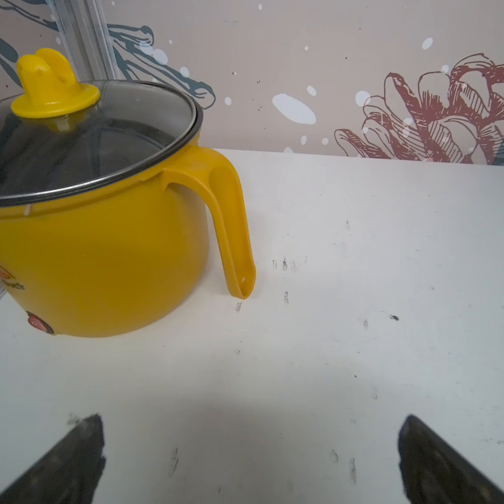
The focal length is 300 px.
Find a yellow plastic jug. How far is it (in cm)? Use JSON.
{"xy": [70, 183], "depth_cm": 14.0}
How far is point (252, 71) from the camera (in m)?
0.40
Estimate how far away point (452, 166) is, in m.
0.39
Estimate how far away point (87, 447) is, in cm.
8.6
